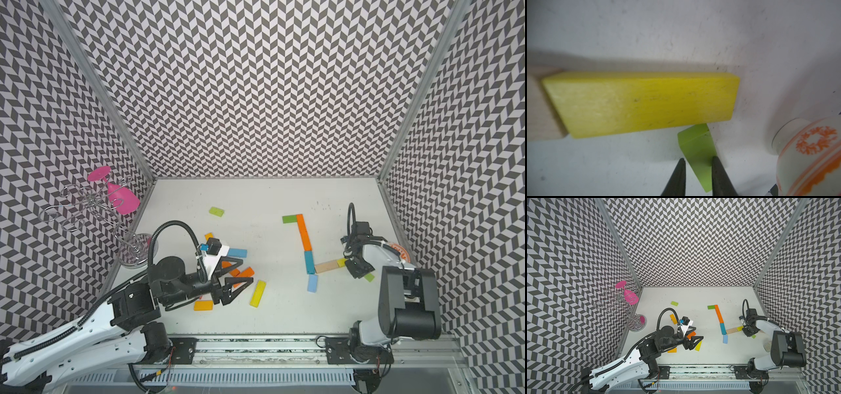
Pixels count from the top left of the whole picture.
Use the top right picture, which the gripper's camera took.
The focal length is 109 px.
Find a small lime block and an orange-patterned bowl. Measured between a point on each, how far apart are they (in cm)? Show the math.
Small lime block: pixel (695, 140), depth: about 7.8 cm
Orange-patterned bowl: pixel (807, 153), depth: about 8.5 cm
Gap across the image: about 8.8 cm
Depth gap = 8.5 - 7.8 = 0.7 cm
Distance = sqrt(gap across the image^2 + depth gap^2) = sqrt(8.8^2 + 0.7^2) = 8.8 cm
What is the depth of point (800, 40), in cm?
8.0
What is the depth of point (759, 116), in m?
0.104
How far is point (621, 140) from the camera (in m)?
0.076
